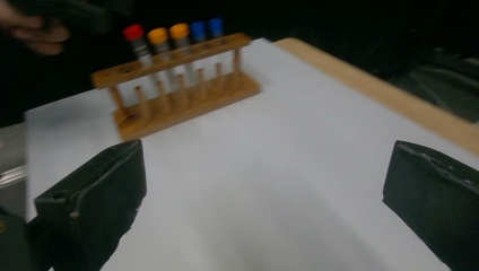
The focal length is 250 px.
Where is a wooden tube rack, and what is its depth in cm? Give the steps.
Pixel: (141, 119)
Opposite edges: (171, 59), (187, 119)
Apparent size = √((187 − 171)² + (119 − 59)²) = 62 px
Physical size ≈ 9.2 cm
Distance = focal length × physical size / apparent size = 250 × 9.2 / 62 = 37.1 cm
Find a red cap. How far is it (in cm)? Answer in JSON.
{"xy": [133, 32], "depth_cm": 32.1}
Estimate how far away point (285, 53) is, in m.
0.546
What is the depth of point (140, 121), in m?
0.368
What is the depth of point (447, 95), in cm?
143.3
